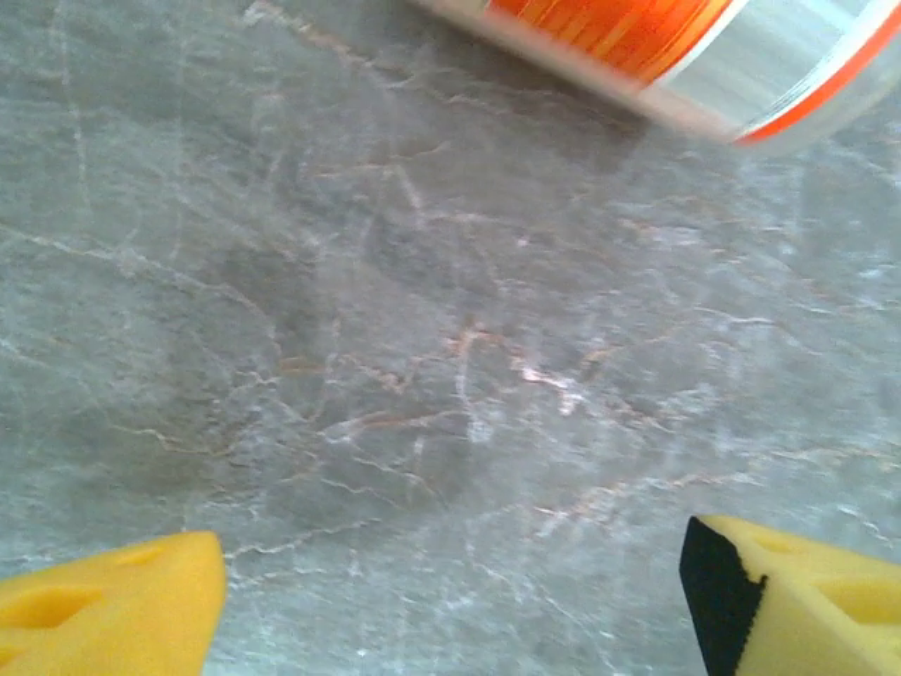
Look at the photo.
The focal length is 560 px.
If you counted objects on each side of the photo's vertical midline, which side's count, left or right, would leave out the bottle at <770, 76>?
1: left 2: right
1
Which vertical edge of the frame is the closest one to the orange label at <637, 35>, right or left?
1: right 2: left
1
